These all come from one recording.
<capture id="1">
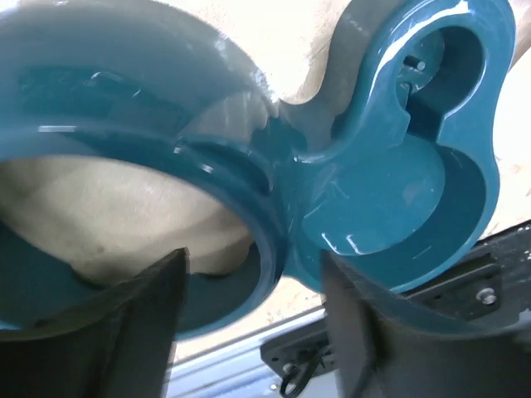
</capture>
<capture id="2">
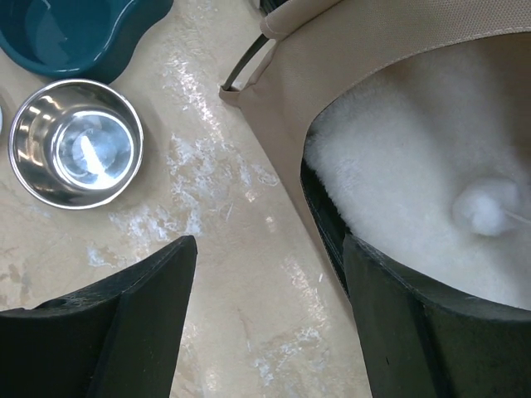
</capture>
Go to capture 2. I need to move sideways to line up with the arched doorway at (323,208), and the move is 5.1 cm right.
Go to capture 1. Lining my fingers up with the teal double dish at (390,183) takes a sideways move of 7.5 cm right.
